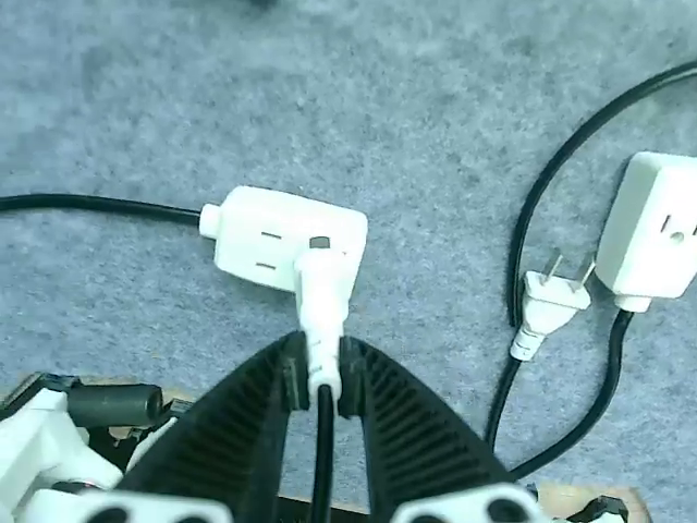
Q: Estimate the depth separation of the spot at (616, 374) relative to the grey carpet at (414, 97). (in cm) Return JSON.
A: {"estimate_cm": 5.2}
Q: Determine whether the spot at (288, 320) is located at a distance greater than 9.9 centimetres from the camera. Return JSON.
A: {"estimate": true}
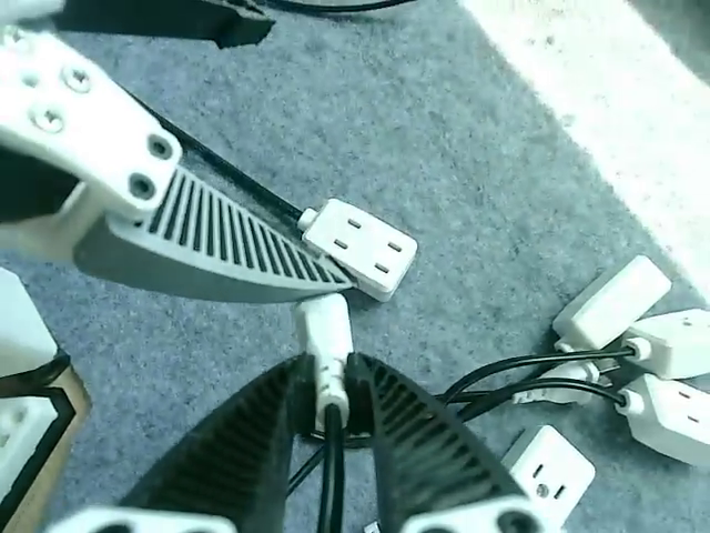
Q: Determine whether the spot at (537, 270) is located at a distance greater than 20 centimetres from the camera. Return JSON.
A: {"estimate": true}
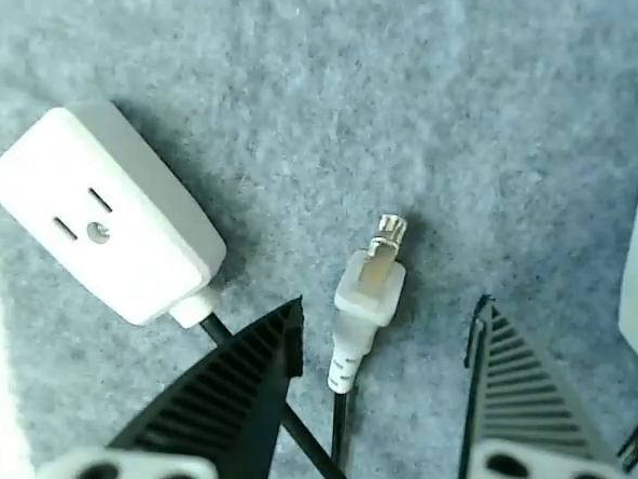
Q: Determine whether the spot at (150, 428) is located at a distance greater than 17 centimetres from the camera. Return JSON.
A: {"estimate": false}
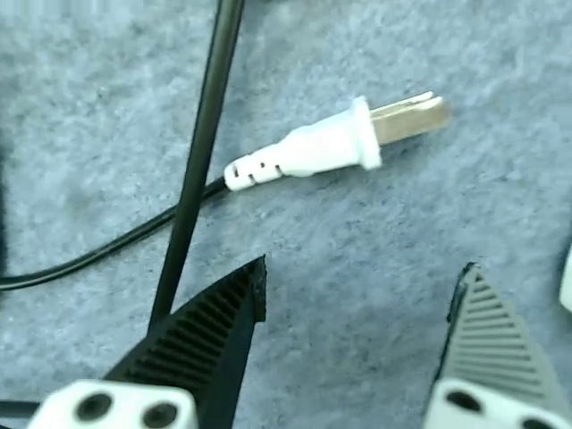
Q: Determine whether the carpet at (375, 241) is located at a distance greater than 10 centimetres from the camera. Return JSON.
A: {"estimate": true}
